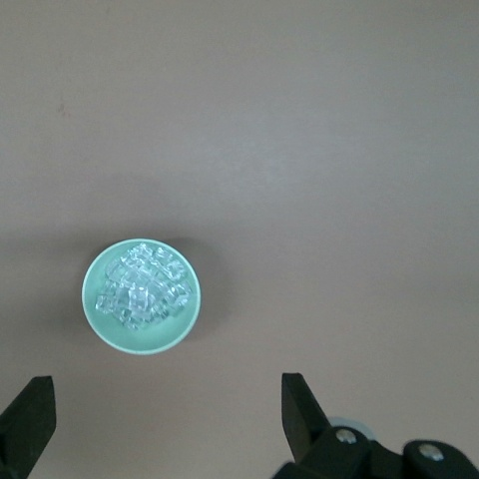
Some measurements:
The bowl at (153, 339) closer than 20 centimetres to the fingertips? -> No
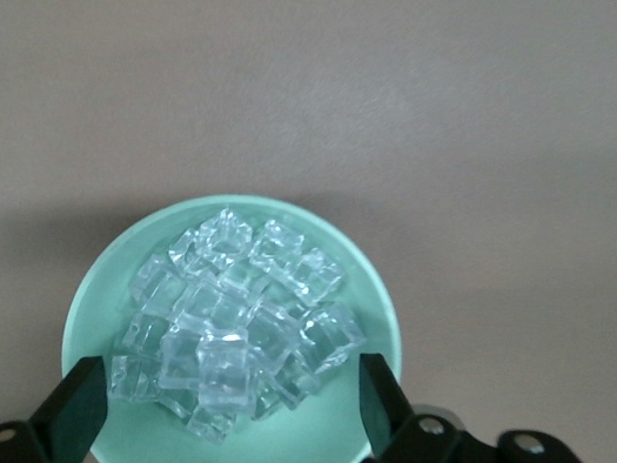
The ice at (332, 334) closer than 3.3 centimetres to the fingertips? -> No
